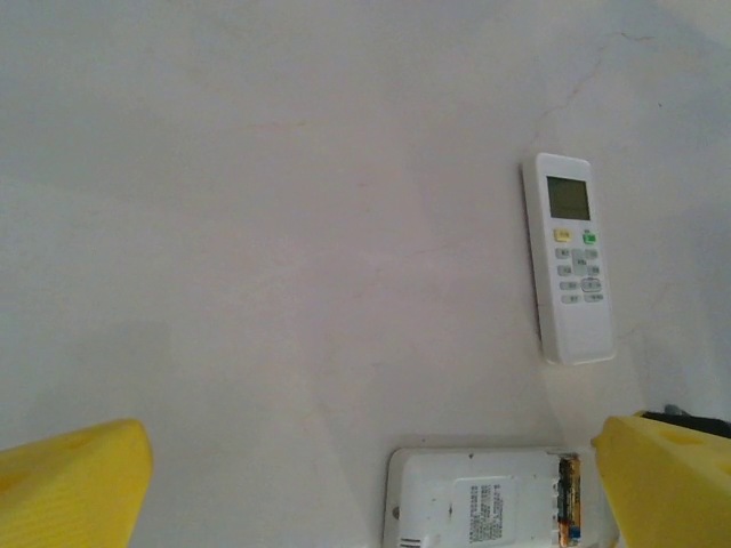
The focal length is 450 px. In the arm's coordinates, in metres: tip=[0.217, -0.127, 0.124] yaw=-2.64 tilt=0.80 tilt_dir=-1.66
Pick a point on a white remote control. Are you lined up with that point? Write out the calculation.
White remote control: at (572, 288)
Spot straight below the gripper: (244, 401)
Offset right in the image ≈ 0.191 m
Offset up in the image ≈ 0.057 m
Image right, in the arm's axes = (cos(yaw), sin(yaw)) = (cos(-2.64), sin(-2.64)) = (-0.877, -0.481)
Image up, in the arm's axes = (-sin(yaw), cos(yaw)) = (0.481, -0.877)
Move = offset right * image right + offset up * image up = 0.191 * (-0.877, -0.481) + 0.057 * (0.481, -0.877) = (-0.140, -0.142) m
Target = tip + move = (0.217, -0.127) + (-0.140, -0.142) = (0.077, -0.269) m
Distance to move = sqrt((-0.140)^2 + (-0.142)^2) = 0.199 m
Lined up (within 0.02 m)? 0.199 >= 0.02, so no
